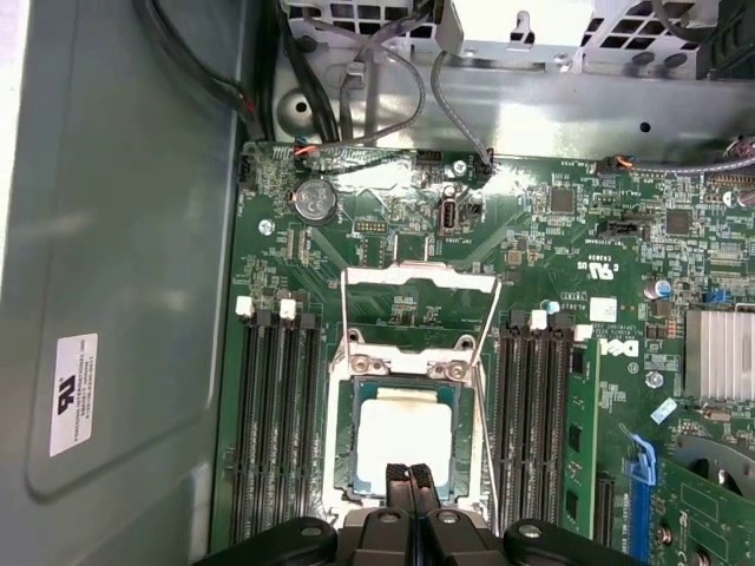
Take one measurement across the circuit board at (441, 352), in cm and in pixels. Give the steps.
True span ≈ 22.4 cm
Endpoints: (225, 346), (683, 360)
Span in the image = √((683 − 225)² + (360 − 346)²) = 458 px
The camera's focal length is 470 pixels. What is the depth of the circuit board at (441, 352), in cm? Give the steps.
Distance from the camera = focal length × true span / span in the image = 470 × 22.4 / 458 = 23.0 cm
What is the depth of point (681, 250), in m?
0.230
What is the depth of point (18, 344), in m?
0.103
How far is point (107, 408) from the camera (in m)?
0.140
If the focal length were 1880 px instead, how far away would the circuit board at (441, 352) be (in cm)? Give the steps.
Distance from the camera = focal length × true span / span in the image = 1880 × 22.4 / 458 = 91.9 cm
